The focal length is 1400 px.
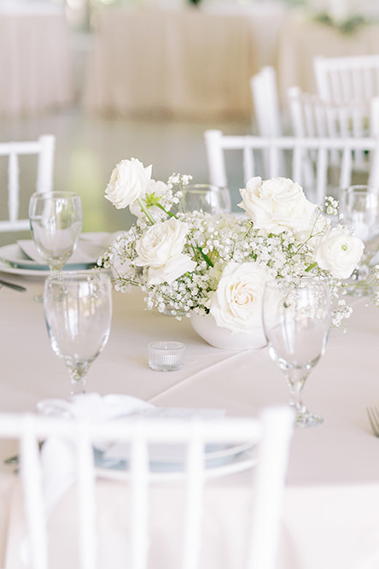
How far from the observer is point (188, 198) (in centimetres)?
251

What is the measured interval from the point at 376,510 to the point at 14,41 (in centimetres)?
960

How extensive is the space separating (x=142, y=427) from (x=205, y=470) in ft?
1.08

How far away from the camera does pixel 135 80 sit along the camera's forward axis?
35.9ft

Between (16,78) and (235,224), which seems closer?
(235,224)

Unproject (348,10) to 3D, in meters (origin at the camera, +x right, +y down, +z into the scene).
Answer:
(1.32, -2.26, 11.50)

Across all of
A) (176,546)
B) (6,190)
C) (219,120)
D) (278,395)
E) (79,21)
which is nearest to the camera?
(176,546)

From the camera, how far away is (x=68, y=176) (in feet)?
26.1

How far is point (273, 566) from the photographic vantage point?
1469 mm

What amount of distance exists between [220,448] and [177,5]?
977 centimetres

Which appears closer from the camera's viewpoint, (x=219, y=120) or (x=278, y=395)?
(x=278, y=395)

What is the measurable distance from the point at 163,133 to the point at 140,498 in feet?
27.9

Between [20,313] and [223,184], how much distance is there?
0.63 meters

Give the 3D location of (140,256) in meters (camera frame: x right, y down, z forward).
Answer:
(-0.08, -0.04, 2.21)

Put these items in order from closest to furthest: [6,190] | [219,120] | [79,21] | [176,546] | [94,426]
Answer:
[94,426] → [176,546] → [6,190] → [219,120] → [79,21]

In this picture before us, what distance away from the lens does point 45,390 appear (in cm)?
203

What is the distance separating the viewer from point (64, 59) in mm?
11443

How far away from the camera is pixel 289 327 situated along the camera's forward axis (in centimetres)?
178

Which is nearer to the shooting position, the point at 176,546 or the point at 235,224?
the point at 176,546

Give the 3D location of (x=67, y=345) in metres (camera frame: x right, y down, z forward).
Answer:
(-0.16, 0.08, 1.88)

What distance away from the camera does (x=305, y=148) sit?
12.0 ft

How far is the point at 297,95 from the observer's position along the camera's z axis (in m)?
4.30

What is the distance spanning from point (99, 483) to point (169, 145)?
758 cm
